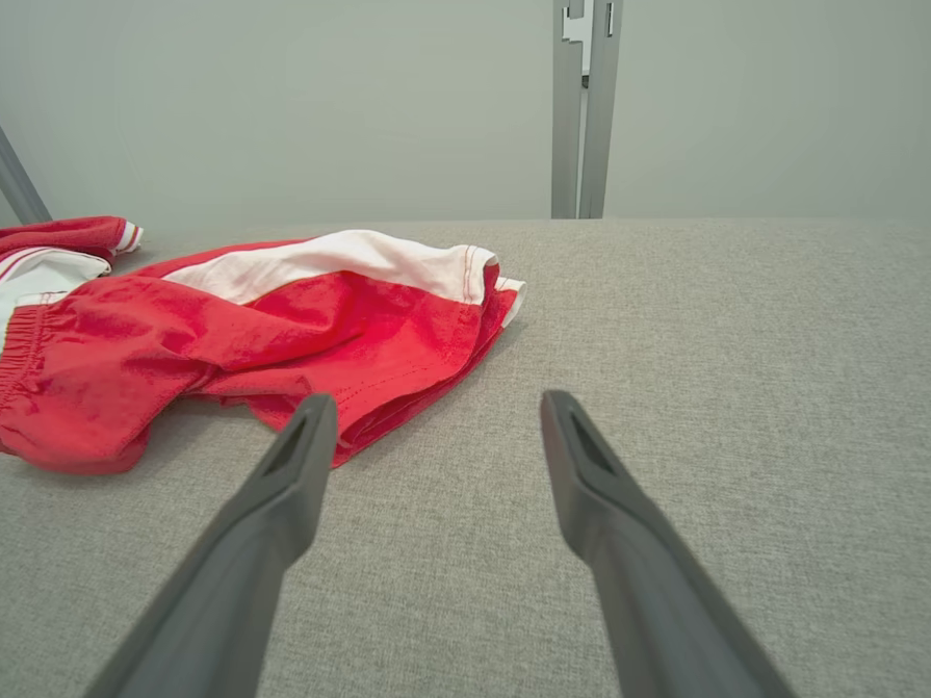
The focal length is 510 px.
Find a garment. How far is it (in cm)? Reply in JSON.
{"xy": [357, 314], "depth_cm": 31.8}
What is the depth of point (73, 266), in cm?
45.0
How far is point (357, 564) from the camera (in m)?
0.217
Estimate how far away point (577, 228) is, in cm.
44.1
